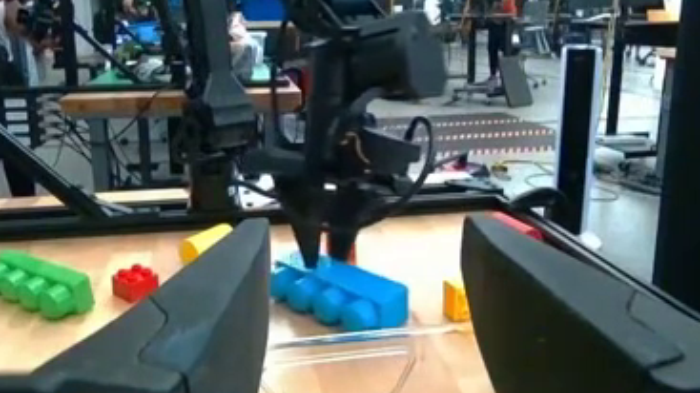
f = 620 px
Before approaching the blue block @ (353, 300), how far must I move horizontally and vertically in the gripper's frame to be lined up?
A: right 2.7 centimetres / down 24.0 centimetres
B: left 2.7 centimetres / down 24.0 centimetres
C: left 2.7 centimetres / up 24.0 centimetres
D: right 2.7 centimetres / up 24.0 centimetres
A
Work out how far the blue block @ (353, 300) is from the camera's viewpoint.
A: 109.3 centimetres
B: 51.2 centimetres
B
